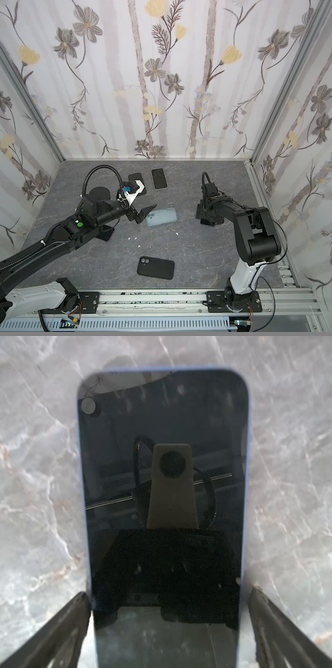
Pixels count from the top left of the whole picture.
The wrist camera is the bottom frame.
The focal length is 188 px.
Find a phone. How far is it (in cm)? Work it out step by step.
Pixel: (165, 480)
Opposite edges: (85, 518), (244, 518)
Apparent span = 244 − 85 = 159 px
True span ≈ 7.5 cm
Depth = focal length × true span / apparent span = 188 × 7.5 / 159 = 8.9 cm
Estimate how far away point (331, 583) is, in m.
0.096
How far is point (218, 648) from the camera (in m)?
0.094
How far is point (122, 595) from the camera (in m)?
0.092
